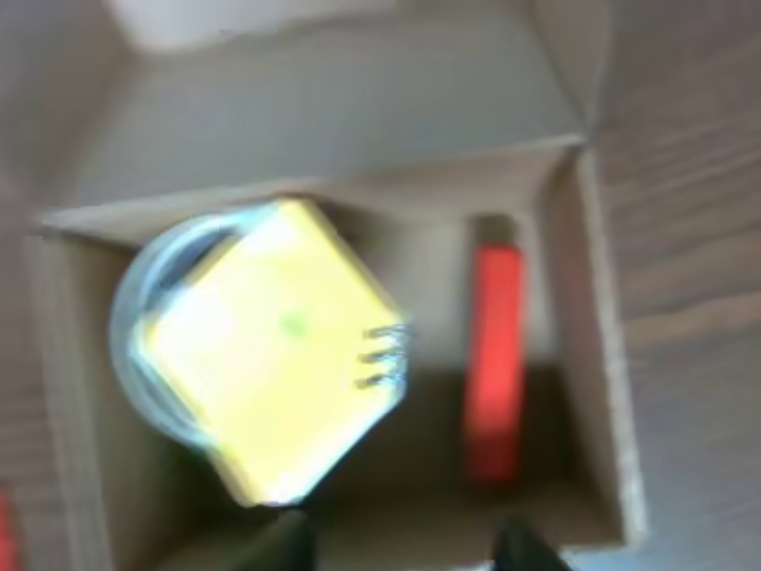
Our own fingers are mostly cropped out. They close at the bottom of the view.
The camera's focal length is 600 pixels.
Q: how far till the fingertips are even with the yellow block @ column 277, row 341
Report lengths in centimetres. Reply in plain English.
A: In the gripper's forward direction, the gap from the tips to the yellow block @ column 277, row 341 measures 11.8 centimetres.
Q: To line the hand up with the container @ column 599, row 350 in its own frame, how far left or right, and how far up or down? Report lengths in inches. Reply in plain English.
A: To line the gripper up with the container @ column 599, row 350 in its own frame, it should move 2.8 inches right and 1.1 inches down.
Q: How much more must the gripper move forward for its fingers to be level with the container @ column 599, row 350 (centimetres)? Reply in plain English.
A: Only counting the approach direction, the container @ column 599, row 350 is forward of the fingertip plane by 11.8 centimetres.
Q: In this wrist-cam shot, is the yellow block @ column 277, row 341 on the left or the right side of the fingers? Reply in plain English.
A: In the photo, the yellow block @ column 277, row 341 is found to the left of the gripper.
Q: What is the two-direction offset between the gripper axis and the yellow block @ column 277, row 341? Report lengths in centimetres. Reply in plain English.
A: To line the gripper up with the yellow block @ column 277, row 341 in its own frame, it should move 4.3 centimetres left and 2.4 centimetres down.
